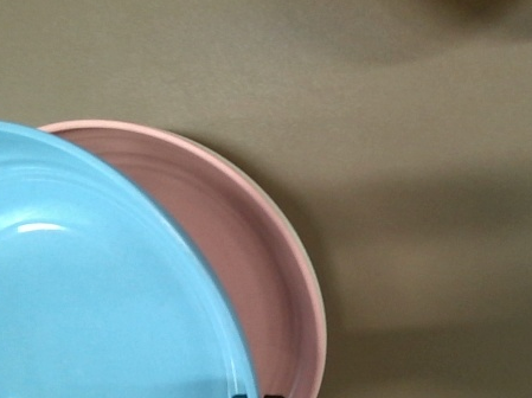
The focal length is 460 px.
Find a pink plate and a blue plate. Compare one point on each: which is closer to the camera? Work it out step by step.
Pink plate: at (247, 238), depth ≈ 21.4 cm
Blue plate: at (76, 341), depth ≈ 16.2 cm
Comparison: 16.2 < 21.4
Answer: blue plate
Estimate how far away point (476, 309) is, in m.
0.224
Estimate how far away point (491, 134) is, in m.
0.205
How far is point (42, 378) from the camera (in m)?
0.167
